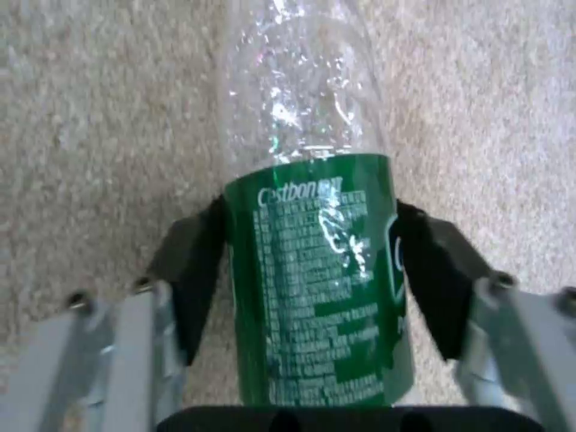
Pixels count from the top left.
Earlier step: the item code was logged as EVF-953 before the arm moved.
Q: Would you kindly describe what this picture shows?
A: A clear plastic bottle with a green label sits between the black-padded fingers of a gripper, against a speckled greyish-beige surface.
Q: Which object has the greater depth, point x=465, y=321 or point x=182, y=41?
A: point x=182, y=41
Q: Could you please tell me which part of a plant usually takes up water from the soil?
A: The roots usually take up water from the soil.
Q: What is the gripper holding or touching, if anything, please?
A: A clear plastic bottle
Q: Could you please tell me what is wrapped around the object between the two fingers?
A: A green label with white print
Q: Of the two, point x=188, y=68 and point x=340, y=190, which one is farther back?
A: point x=188, y=68
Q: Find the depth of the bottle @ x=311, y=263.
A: ~8.8 centimetres
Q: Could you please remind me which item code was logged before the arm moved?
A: The item code logged was EVF-953.
